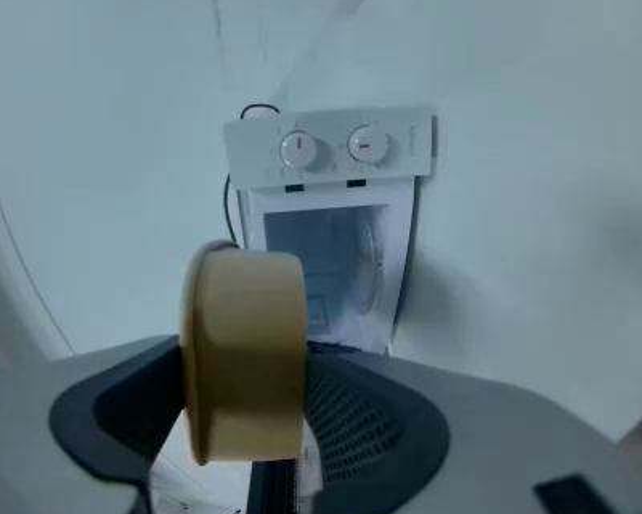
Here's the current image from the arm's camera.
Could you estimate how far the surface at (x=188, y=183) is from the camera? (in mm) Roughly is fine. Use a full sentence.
The range from the camera to the surface at (x=188, y=183) is 576 millimetres.

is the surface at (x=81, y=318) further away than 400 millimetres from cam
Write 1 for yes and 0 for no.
1

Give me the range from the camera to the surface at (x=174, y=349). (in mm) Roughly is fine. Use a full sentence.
The distance between the camera and the surface at (x=174, y=349) comes out to 75 millimetres.

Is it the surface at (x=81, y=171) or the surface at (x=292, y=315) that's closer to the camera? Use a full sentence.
Comparing the surface at (x=81, y=171) with the surface at (x=292, y=315), the nearer to the camera is the surface at (x=292, y=315).

